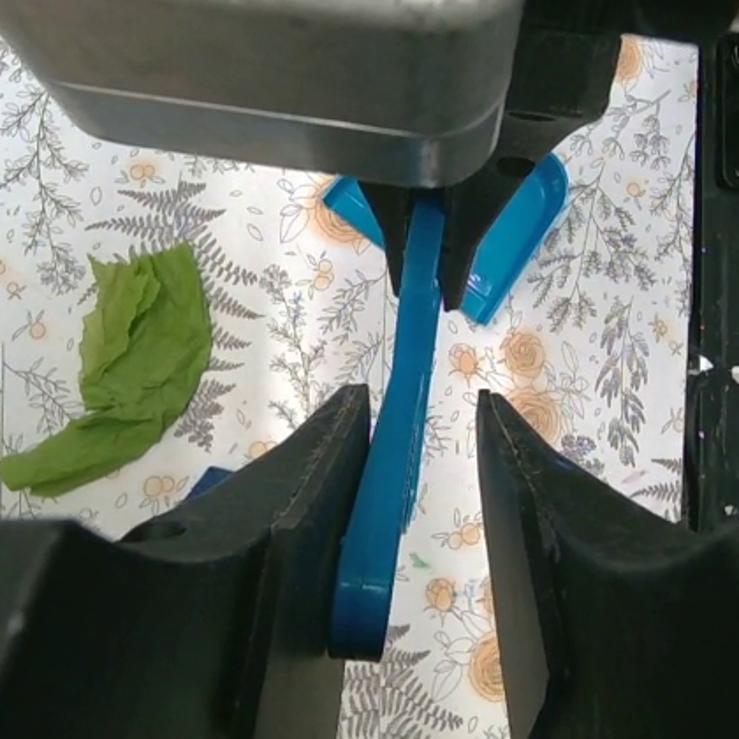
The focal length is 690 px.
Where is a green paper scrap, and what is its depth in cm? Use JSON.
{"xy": [146, 333], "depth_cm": 38.6}
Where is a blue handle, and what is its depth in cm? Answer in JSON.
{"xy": [384, 500], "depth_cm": 11.5}
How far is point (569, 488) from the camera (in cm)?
9.1
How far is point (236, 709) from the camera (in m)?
0.063
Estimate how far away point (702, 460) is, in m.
0.455
